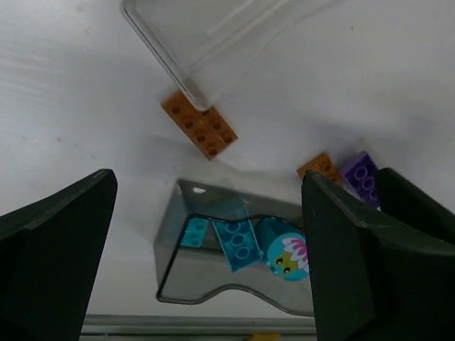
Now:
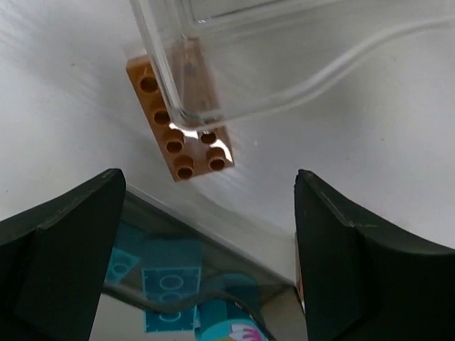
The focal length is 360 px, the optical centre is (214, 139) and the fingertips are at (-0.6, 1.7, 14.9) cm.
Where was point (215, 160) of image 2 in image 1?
[226, 138]
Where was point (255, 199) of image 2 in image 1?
[260, 155]
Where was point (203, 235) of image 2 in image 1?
[242, 193]
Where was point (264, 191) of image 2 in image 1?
[263, 148]
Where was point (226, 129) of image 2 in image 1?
[224, 118]
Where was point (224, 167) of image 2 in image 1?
[233, 140]
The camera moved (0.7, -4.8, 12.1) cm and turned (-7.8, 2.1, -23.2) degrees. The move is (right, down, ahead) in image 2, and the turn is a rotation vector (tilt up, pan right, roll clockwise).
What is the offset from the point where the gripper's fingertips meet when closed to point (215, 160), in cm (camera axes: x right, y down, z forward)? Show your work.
In image 1: (226, 138)
Lens distortion: small
Corrected for the turn = (226, 138) rotated by (7.8, -2.1, 23.2) degrees = (222, 92)
Disparity in y = 92 - 160 = -68 px
Pixels from centre = 92 - 139 = -47 px
Depth = (focal length · move down - pixels from centre · move ahead) / disparity = (360 · (-4.8) - (-47) · 12.1) / (-68) = (-1728 - (-568.7)) / (-68) = -1159.3 / (-68) = 17.0 cm
Right of the camera = (x - centre x) · depth / focal length = (215 - 214) · 17.0 / 360 = 0.0 cm
Down from the camera = (y - centre y) · depth / focal length = (160 - 139) · 17.0 / 360 = 1.0 cm
Offset = (right, down, depth) - fingertips = (0.0, 1.0, 17.0) - (-0.6, 1.7, 14.9) = (0.6, -0.7, 2.1) cm
Between the fingers? no
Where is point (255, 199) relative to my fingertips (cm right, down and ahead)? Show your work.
In image 1: (260, 155)
Lens distortion: small
Corrected for the turn = (260, 155) rotated by (7.8, -2.1, 23.2) degrees = (247, 121)
Disparity in y = 121 - 199 = -78 px
Pixels from centre = 121 - 139 = -18 px
Depth = (focal length · move down - pixels from centre · move ahead) / disparity = (360 · (-4.8) - (-18) · 12.1) / (-78) = (-1728 - (-217.8)) / (-78) = -1510.2 / (-78) = 19.4 cm
Right of the camera = (x - centre x) · depth / focal length = (255 - 214) · 19.4 / 360 = 2.2 cm
Down from the camera = (y - centre y) · depth / focal length = (199 - 139) · 19.4 / 360 = 3.2 cm
Offset = (right, down, depth) - fingertips = (2.2, 3.2, 19.4) - (-0.6, 1.7, 14.9) = (2.8, 1.5, 4.5) cm
Between the fingers? no
